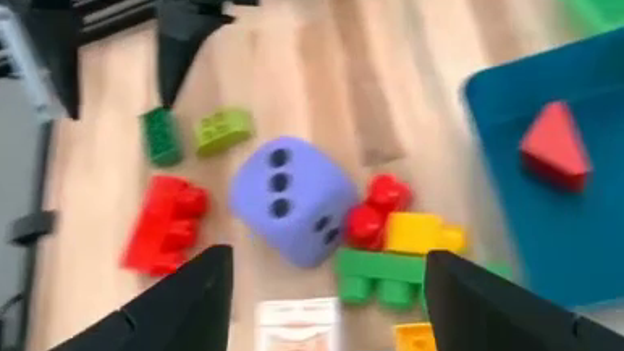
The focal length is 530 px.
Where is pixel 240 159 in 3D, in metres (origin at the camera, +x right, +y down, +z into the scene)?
(-0.073, -0.016, 0.528)

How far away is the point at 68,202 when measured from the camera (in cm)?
57.1

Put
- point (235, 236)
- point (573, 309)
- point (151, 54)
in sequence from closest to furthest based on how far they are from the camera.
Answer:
1. point (573, 309)
2. point (235, 236)
3. point (151, 54)

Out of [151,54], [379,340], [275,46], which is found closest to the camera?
[379,340]

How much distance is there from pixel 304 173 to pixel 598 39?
237mm

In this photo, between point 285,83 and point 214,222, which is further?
point 285,83

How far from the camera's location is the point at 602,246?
15.58 inches

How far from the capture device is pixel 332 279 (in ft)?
1.46

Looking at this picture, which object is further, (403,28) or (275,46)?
(275,46)

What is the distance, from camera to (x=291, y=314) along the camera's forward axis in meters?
0.42

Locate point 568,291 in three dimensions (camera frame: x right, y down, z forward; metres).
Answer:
(0.184, 0.084, 0.388)

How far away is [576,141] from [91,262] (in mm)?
455

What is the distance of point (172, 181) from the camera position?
50.2cm

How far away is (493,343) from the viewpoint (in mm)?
80

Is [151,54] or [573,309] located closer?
[573,309]

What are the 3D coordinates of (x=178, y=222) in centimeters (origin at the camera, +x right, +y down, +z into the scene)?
(-12.5, 4.4, 48.6)

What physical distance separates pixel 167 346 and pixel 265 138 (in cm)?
47.0

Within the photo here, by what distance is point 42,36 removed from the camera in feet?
0.95

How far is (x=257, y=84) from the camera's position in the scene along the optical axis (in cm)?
56.3

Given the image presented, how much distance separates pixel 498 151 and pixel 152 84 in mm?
390

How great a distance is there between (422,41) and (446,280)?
46.2 centimetres

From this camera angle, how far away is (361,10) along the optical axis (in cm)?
56.4

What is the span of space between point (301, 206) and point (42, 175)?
0.37m
